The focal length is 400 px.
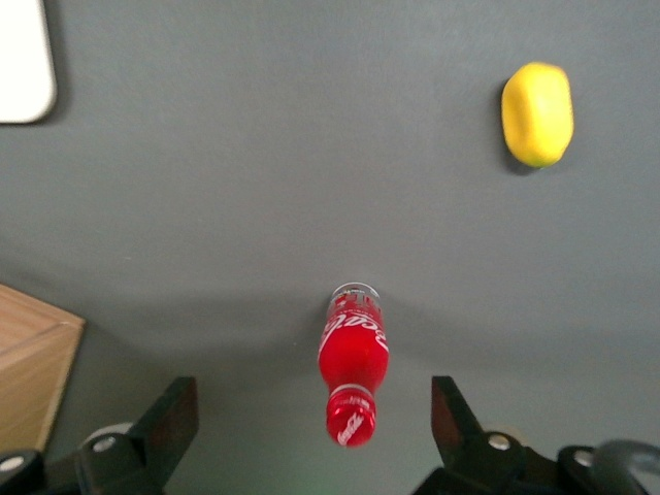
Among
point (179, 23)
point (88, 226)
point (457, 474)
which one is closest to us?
point (457, 474)

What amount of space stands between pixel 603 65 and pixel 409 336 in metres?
0.297

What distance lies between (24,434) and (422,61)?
1.649 ft

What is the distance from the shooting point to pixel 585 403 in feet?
1.315

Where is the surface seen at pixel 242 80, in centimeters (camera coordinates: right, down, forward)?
(-8.2, -14.9, 35.1)

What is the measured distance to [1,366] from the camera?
1.010 ft

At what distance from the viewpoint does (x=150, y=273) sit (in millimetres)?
388

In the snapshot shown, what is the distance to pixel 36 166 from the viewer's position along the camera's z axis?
0.371m

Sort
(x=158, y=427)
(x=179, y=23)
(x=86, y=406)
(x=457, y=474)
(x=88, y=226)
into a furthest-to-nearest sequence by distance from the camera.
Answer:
1. (x=86, y=406)
2. (x=88, y=226)
3. (x=179, y=23)
4. (x=158, y=427)
5. (x=457, y=474)

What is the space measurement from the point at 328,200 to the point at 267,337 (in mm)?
149

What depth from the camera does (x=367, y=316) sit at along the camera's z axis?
0.935ft

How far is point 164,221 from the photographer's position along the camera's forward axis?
377mm

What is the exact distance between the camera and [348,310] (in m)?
0.292

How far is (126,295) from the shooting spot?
1.289ft

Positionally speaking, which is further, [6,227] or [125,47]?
[6,227]

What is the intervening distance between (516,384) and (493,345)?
0.160 feet

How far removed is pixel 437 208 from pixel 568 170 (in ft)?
0.401

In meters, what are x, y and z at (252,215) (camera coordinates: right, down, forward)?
(-0.077, -0.031, 0.374)

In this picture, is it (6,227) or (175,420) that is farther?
(6,227)

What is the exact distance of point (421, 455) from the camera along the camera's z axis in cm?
41.7

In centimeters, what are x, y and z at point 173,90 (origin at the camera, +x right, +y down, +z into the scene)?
(-14.5, -14.2, 35.5)

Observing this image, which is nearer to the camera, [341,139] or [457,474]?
[457,474]

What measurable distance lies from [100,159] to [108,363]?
20.7 cm
